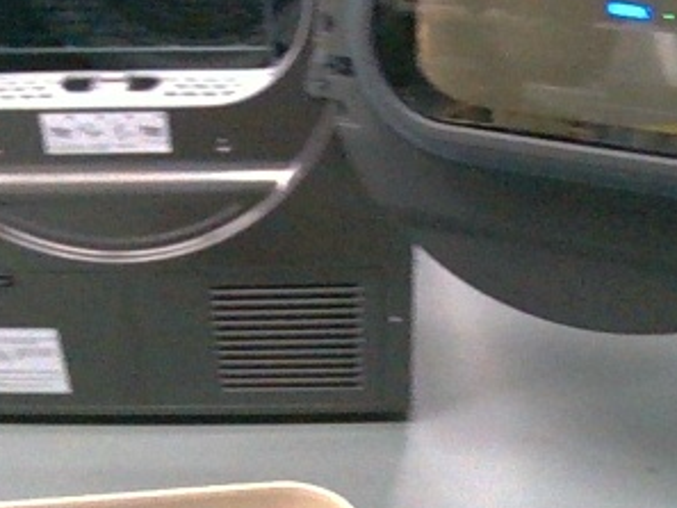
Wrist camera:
**How far away from the viewer does the spot at pixel (167, 99) sit?**
Roughly 862 mm.

**How far away from the viewer does the spot at pixel (427, 502) sit?**
Roughly 889 mm.

**How far away from the viewer does the spot at pixel (279, 358) sit?**
Roughly 959 mm.

**How far away from the viewer does the spot at pixel (317, 85) sit?**
Roughly 799 mm.

**How far away from the viewer does the spot at pixel (135, 144) sit?**
Roughly 876 mm.

**How far away from the viewer does the spot at pixel (128, 365) sit?**
Roughly 981 mm.

**depth of the spot at pixel (92, 265)**
Maybe 925 mm.

**Distance between the spot at pixel (317, 85) and the spot at pixel (427, 502) please**
The distance is about 416 mm.

